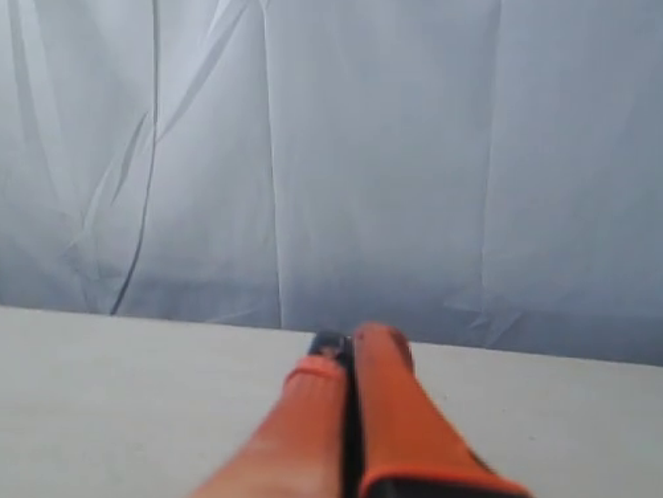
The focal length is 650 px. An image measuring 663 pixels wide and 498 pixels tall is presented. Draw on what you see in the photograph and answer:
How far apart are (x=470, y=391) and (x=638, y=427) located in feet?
0.491

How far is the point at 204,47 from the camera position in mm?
699

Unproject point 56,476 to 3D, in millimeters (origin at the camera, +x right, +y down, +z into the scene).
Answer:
(-218, 179, 548)

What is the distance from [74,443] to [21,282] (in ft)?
1.242

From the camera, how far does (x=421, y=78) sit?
26.28 inches

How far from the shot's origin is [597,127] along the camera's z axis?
65.4 cm

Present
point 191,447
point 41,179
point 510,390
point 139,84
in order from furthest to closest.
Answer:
point 41,179, point 139,84, point 510,390, point 191,447

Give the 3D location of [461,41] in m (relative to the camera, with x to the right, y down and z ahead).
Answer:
(0.131, -0.209, 0.642)

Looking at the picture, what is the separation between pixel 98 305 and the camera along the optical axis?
879 mm

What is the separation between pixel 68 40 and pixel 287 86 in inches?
9.92

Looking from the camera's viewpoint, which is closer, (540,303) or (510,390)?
(510,390)

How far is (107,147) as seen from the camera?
30.68 inches

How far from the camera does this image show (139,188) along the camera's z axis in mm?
795

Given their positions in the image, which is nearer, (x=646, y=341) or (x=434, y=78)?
(x=434, y=78)

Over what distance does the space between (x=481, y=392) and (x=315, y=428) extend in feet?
1.914

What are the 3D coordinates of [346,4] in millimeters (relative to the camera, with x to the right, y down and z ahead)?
(15, -248, 647)

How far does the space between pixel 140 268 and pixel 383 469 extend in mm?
806

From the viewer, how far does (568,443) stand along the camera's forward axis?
575 millimetres

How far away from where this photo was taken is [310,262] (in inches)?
31.24

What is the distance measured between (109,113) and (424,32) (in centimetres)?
37.3

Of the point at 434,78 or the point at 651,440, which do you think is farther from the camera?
the point at 434,78

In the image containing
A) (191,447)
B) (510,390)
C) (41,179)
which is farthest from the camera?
(41,179)

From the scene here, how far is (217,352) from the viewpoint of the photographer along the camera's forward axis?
70.4 centimetres
